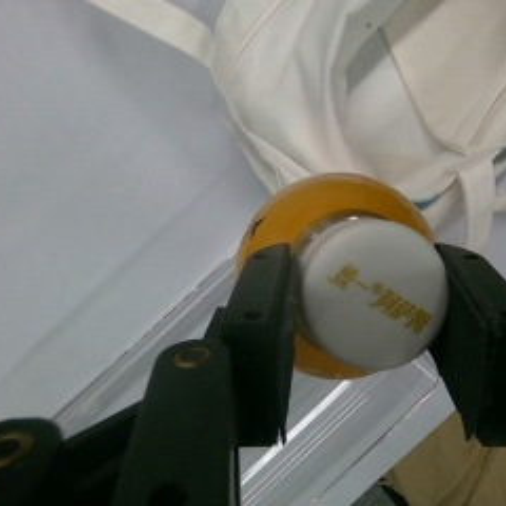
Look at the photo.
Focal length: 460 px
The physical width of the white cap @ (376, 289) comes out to 29 mm.
